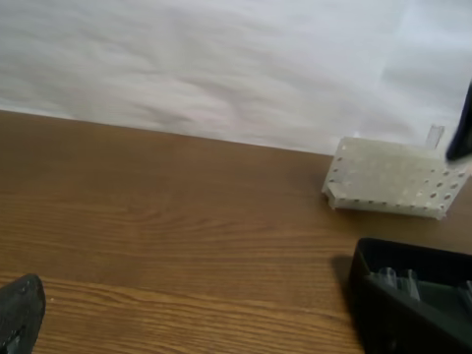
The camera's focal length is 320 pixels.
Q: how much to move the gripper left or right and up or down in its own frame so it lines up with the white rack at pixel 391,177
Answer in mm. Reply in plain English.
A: The alignment correction needed for the white rack at pixel 391,177 in the gripper frame is 266 mm right and 123 mm down.
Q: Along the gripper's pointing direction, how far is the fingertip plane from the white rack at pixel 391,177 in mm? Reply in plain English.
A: For the fingertips to be even with the white rack at pixel 391,177, the arm must advance 338 mm.
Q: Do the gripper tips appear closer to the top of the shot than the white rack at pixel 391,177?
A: No.
